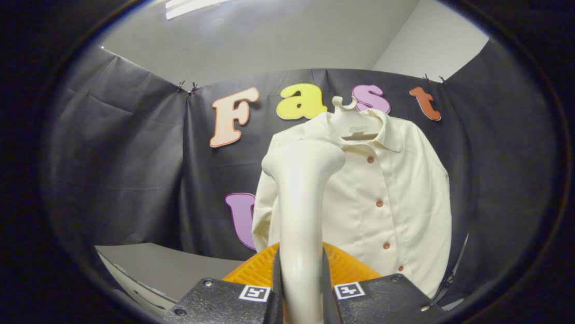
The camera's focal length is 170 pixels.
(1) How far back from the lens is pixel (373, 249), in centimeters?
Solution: 24.2 cm
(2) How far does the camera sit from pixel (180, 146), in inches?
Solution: 28.1 in
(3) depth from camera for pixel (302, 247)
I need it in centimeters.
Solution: 10.4 cm
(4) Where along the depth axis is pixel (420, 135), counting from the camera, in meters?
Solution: 0.344 m
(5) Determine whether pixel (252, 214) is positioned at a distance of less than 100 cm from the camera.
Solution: yep
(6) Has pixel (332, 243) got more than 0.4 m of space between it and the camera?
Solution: nope
